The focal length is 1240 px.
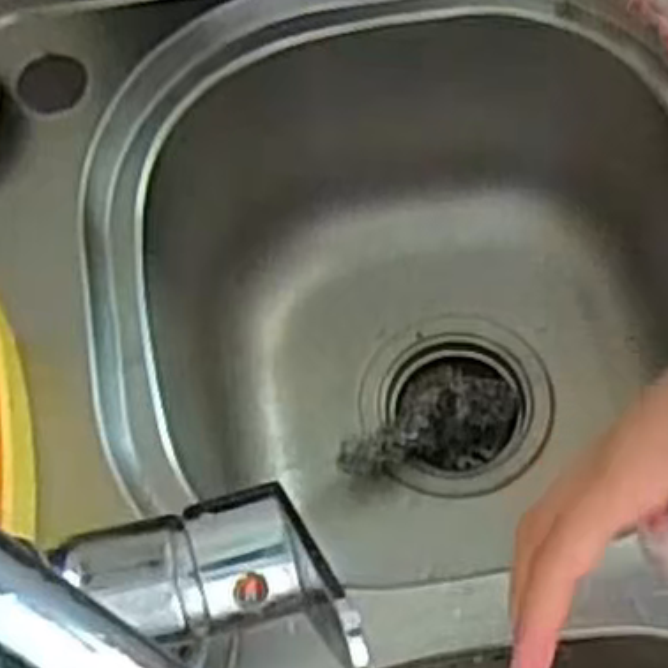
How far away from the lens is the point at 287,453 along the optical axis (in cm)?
71.1

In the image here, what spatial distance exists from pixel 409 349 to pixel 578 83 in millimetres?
180

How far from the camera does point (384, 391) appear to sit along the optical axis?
72.0cm

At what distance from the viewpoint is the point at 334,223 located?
705 mm

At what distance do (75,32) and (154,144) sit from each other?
0.205 ft

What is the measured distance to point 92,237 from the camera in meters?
0.57

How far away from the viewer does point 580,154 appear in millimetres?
716

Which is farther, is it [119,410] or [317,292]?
[317,292]

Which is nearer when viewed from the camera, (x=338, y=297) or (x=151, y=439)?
(x=151, y=439)

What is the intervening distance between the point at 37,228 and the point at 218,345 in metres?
0.16

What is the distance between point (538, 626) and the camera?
359 millimetres

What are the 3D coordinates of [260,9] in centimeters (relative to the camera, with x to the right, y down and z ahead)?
(-3.3, -15.1, 60.1)

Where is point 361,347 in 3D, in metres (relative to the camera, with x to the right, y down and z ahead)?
(0.017, 0.008, 0.725)

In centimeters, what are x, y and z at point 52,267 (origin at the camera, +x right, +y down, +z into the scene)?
(-11.9, -2.8, 55.7)

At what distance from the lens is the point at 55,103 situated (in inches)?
23.31

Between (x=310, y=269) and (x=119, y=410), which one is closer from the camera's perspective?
(x=119, y=410)

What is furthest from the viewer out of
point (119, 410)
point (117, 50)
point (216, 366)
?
point (216, 366)

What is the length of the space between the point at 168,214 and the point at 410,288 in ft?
0.47

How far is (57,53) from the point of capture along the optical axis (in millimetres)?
598

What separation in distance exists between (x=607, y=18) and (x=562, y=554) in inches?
12.74

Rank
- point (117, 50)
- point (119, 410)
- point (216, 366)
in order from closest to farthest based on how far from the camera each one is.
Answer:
point (119, 410)
point (117, 50)
point (216, 366)

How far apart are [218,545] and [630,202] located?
15.73 inches

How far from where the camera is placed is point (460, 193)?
712 millimetres
